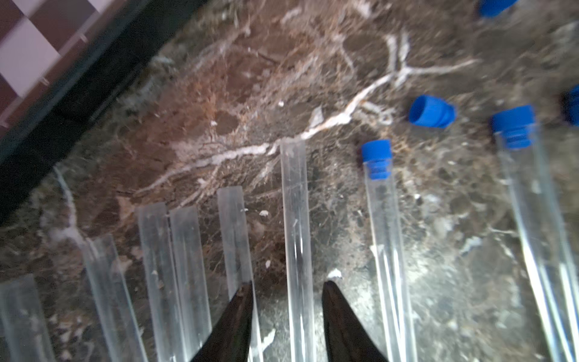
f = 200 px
* **camera-to-bare tube @ x=295, y=203 distance:** 5.0 in
* **alignment offset from the gripper axis to the bare tube @ x=295, y=203:** right 0.3 in / up 0.6 in
